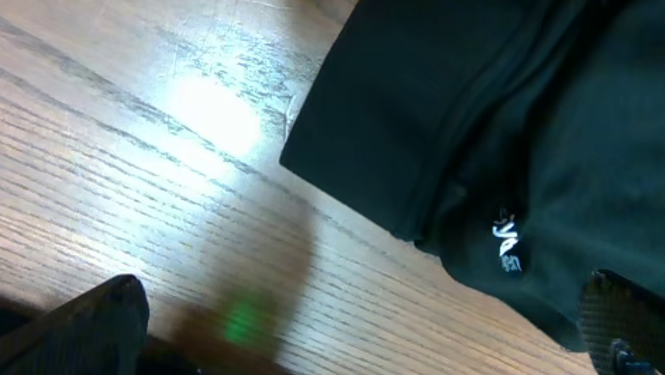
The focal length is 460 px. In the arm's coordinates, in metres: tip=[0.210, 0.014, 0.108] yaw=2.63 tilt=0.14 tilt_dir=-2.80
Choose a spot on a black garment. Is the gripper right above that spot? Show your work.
Black garment: at (562, 83)
Spot straight below the gripper: (338, 117)
Error right in the picture ≈ 0.092 m
Error up in the picture ≈ 0.021 m
Picture right, in the arm's axes = (cos(yaw), sin(yaw)) = (cos(2.63), sin(2.63)) = (-0.872, 0.490)
Picture up, in the arm's axes = (-sin(yaw), cos(yaw)) = (-0.490, -0.872)
Move = error right × picture right + error up × picture up = 0.092 × (-0.872, 0.490) + 0.021 × (-0.490, -0.872) = (-0.091, 0.027) m
New position = tip + move = (0.210, 0.014) + (-0.091, 0.027) = (0.119, 0.041) m
Length of the move = √((-0.091)² + 0.027²) = 0.095 m
Lined up (within 0.02 m)? 0.095 ≥ 0.02, so no
